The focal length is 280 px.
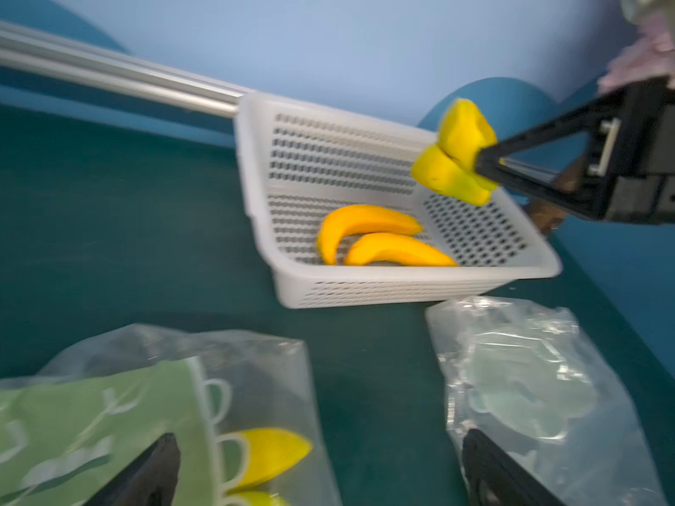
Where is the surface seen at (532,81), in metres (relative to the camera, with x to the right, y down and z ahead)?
(0.312, -0.258, 0.487)

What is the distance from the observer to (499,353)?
30.2cm

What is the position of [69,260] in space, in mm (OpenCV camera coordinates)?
(-244, 6, 243)

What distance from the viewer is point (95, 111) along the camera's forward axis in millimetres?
356

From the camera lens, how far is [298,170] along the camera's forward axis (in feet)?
1.309

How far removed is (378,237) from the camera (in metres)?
0.351

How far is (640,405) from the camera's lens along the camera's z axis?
1.268 feet

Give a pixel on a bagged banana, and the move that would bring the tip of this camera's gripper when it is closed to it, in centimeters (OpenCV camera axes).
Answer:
(271,456), offset (-3.8, 6.9, 8.4)

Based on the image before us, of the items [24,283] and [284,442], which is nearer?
[284,442]

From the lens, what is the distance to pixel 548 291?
470 mm

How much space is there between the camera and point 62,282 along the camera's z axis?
0.230 m

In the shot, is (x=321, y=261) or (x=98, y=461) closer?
(x=98, y=461)

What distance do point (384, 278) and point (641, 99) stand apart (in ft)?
0.556

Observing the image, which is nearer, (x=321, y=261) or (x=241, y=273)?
(x=241, y=273)

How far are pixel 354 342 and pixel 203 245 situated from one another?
188mm

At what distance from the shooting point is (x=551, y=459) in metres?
0.273

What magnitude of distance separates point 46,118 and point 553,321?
2.087 ft

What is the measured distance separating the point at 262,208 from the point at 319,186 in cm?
20.3
